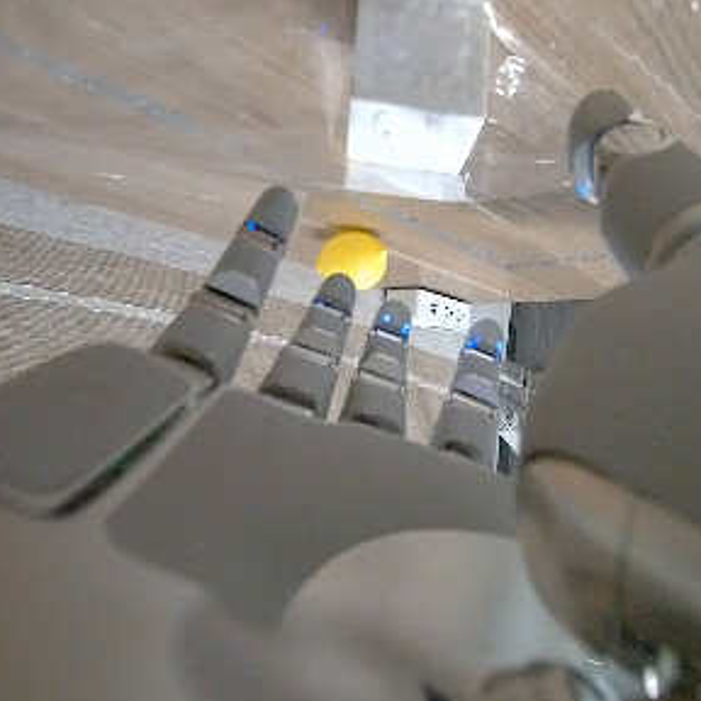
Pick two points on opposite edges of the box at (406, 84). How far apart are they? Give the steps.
Actual size ~ 5.4 cm
Edges: (351, 80), (484, 90)
Size in pixels = sqrt((484 - 351)**2 + (90 - 80)**2) = 133 px
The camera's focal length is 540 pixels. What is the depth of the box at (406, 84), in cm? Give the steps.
Depth = focal length * actual size / size in pixels = 540 * 5.4 / 133 = 21.9 cm
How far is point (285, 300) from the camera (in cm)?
73.2
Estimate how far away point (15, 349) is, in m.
0.49
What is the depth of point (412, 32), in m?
0.21
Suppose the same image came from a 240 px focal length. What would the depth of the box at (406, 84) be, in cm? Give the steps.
Depth = focal length * actual size / size in pixels = 240 * 5.4 / 133 = 9.7 cm
